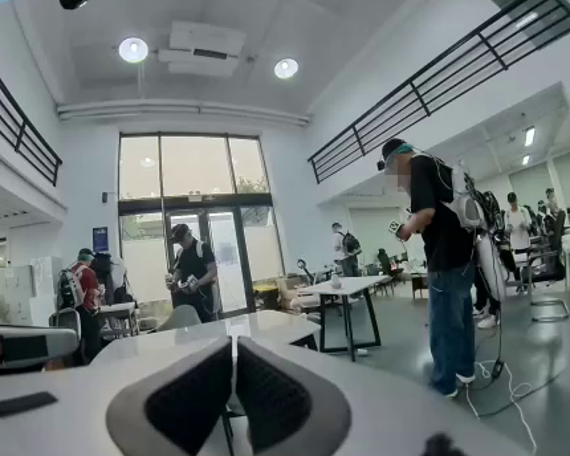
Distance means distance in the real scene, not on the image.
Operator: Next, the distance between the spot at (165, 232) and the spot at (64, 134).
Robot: My estimate is 3.4 m.
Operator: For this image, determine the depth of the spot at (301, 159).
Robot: Looks like 5.7 m.
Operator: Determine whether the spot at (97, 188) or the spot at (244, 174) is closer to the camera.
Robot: The spot at (97, 188) is closer.
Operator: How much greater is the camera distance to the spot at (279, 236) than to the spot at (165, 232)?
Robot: 1.4 m.
